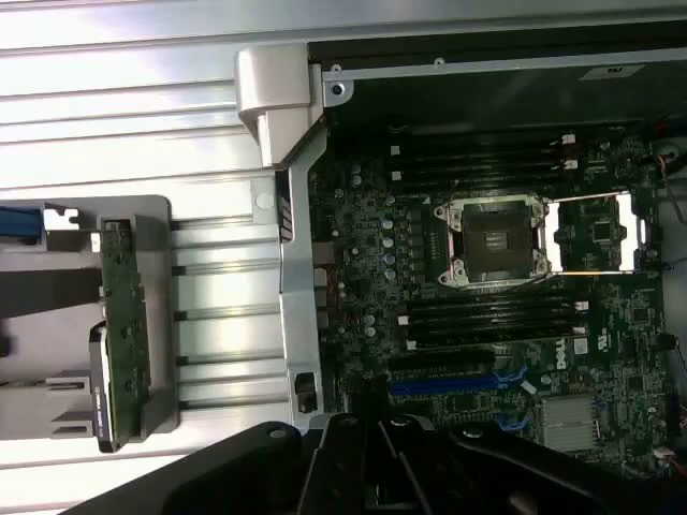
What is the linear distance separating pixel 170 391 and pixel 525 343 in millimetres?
308

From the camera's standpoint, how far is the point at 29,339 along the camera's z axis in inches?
14.24

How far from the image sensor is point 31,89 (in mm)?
366

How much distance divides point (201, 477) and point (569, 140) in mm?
358

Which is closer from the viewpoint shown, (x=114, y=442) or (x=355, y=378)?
(x=114, y=442)

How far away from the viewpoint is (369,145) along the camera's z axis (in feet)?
1.14

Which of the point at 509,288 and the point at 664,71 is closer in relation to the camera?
the point at 664,71

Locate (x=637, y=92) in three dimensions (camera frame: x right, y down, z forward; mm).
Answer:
(187, -108, 265)

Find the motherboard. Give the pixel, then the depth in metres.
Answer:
(365, 247), 0.352 metres

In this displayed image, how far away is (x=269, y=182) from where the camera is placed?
0.37m

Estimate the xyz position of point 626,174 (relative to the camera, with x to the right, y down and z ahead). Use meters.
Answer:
(0.240, -0.075, 0.354)

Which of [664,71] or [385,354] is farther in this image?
[385,354]

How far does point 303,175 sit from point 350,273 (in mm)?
148

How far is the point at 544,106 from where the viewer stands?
0.29 meters

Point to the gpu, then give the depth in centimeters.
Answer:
(126,322), 30.8 centimeters

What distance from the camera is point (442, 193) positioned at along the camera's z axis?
0.35 meters

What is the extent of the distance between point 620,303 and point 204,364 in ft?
1.20

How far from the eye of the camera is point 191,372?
37.2 centimetres

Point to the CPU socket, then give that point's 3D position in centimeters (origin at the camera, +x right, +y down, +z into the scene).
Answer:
(499, 240), at (13.2, -1.8, 35.3)

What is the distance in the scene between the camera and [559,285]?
0.35m
